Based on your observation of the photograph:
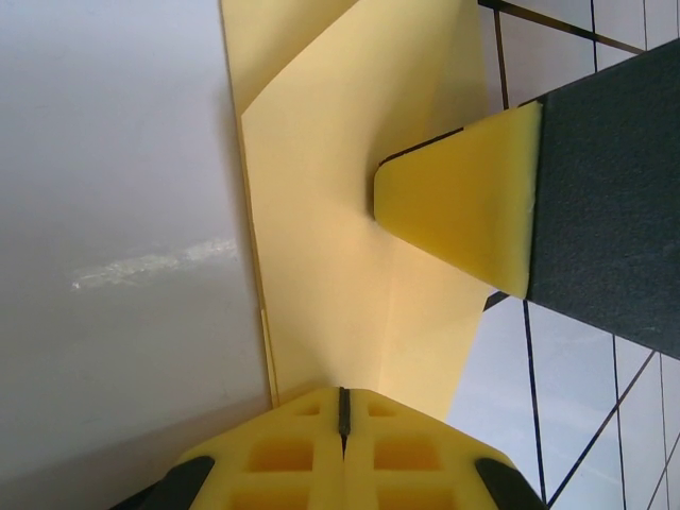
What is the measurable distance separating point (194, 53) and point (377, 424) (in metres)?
0.07

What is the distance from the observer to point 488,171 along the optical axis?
0.08 meters

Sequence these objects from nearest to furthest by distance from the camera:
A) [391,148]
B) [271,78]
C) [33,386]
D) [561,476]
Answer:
[33,386], [271,78], [391,148], [561,476]

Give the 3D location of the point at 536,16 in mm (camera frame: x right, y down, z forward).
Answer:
(79, -96, 166)

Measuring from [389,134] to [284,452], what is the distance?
0.08m

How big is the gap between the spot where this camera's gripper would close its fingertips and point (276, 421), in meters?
0.02

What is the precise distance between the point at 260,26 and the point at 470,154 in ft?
0.16

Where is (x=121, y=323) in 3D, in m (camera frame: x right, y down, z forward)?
(-0.035, 0.011, 0.068)

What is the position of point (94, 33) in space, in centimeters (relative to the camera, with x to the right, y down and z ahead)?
(-3.8, -3.5, 6.5)

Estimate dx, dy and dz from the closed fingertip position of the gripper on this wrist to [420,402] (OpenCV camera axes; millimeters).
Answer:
(22, 7, 25)

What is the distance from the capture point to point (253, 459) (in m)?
0.07

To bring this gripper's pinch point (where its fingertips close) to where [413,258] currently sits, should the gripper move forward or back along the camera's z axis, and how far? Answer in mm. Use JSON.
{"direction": "forward", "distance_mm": 23}

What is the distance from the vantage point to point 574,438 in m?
0.20

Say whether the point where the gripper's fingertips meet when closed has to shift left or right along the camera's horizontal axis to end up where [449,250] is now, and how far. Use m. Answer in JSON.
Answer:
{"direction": "right", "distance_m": 0.021}

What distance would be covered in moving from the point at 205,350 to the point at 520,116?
0.07 m

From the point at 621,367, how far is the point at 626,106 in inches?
9.14

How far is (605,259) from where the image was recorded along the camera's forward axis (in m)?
0.07

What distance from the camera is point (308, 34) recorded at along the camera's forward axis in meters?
0.09

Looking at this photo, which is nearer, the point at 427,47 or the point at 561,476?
the point at 427,47

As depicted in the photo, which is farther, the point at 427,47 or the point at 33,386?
the point at 427,47

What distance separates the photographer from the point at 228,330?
8.1 cm

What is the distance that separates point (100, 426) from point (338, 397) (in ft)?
0.14

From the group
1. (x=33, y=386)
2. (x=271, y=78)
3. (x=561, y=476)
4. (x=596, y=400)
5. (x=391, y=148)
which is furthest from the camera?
(x=596, y=400)

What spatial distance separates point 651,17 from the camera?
0.28 metres

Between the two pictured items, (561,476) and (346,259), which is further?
(561,476)

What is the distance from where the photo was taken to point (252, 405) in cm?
8.4

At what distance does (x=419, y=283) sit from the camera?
4.66 inches
